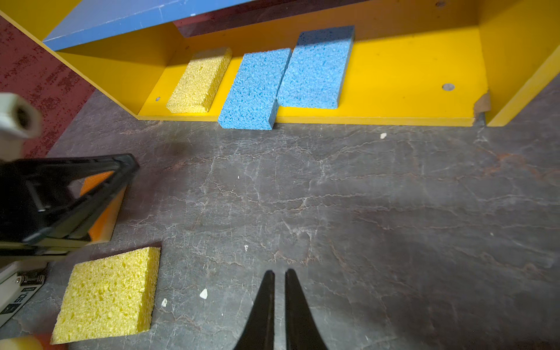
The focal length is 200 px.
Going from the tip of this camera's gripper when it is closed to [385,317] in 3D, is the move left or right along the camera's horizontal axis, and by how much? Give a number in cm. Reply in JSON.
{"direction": "right", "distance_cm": 8.3}

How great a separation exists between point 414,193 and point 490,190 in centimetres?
5.4

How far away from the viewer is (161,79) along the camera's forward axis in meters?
0.386

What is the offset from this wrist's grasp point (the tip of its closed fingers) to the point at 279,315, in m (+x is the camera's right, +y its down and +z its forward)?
(0.003, 0.066, 0.076)

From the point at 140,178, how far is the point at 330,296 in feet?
0.994

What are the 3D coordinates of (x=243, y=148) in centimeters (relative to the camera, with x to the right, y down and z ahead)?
(-4.3, -2.8, 26.3)

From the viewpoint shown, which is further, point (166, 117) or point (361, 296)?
point (166, 117)

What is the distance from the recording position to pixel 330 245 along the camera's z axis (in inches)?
7.15

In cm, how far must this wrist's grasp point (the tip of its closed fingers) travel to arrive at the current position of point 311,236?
10.1

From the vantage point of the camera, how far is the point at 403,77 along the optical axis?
0.709 ft

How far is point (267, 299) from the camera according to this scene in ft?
0.244

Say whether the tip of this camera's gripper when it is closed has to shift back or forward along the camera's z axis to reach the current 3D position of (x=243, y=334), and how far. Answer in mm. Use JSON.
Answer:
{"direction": "back", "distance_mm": 34}

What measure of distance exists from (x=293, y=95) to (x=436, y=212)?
0.180 m

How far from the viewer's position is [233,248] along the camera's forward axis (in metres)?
0.209

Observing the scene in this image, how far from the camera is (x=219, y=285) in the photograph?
0.198 m

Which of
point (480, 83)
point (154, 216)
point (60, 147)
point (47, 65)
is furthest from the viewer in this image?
point (47, 65)

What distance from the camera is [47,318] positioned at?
24.7cm

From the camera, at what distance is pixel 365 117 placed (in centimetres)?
21.1

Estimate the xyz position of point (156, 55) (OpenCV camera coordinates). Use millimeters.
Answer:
(-232, -210, 381)

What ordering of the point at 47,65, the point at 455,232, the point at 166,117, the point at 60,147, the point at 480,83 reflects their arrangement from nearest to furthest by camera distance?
1. the point at 455,232
2. the point at 480,83
3. the point at 166,117
4. the point at 60,147
5. the point at 47,65

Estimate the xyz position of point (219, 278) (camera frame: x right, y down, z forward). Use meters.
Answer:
(-0.057, 0.102, 0.200)

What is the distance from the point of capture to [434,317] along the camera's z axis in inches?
5.55

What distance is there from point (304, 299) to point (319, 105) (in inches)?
7.54

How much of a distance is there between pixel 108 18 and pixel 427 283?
0.362 m

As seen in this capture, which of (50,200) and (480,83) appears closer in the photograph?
(50,200)

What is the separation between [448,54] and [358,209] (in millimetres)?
187

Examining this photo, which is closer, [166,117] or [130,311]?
[130,311]
